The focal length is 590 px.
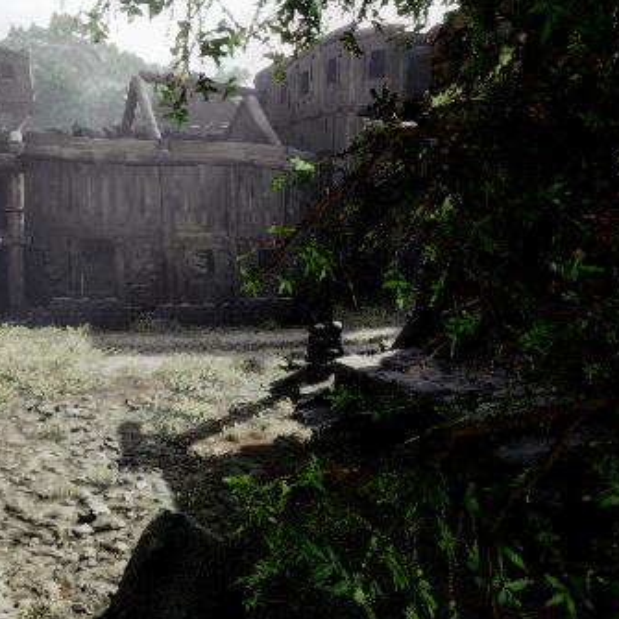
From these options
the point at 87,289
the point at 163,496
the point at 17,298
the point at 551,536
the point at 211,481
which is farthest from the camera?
the point at 87,289

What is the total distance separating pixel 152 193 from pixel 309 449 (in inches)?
533

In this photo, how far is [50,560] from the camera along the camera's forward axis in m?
5.47

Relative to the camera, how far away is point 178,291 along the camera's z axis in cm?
2049

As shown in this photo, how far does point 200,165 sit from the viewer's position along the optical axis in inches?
801

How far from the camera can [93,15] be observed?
6.85ft

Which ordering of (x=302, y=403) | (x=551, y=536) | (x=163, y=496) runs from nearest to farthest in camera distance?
(x=551, y=536)
(x=163, y=496)
(x=302, y=403)

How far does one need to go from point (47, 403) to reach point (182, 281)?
11.2 m

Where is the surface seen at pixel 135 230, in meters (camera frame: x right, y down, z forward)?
(-6.03, -2.71, 19.52)

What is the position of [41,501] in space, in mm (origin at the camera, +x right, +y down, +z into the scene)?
(-3130, 2231, 6469)

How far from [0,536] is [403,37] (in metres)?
22.8

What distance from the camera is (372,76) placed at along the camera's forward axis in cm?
2523

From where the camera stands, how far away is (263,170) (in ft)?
70.2

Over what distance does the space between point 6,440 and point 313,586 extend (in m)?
4.92

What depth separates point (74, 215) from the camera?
1860 centimetres

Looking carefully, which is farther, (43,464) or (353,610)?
(43,464)

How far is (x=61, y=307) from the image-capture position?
50.8 ft

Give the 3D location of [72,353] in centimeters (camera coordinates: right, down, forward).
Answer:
(-530, 99, 1248)

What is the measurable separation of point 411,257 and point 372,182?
5378 mm

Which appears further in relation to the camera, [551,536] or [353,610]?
[353,610]

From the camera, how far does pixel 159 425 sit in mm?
9200

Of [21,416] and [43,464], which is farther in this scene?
[21,416]

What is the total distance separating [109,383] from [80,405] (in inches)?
44.5
